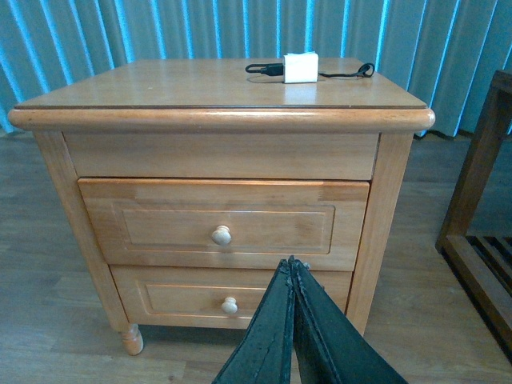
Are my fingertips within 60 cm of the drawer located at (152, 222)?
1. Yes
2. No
1.
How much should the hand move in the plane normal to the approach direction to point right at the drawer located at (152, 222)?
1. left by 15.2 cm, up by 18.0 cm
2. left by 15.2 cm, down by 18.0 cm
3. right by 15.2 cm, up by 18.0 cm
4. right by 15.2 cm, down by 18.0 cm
2.
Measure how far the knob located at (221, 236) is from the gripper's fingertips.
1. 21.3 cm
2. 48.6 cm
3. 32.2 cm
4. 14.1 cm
3.
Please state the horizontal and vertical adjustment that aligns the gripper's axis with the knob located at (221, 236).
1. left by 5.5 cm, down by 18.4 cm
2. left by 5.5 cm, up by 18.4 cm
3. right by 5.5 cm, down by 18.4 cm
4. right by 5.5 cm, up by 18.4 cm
1.
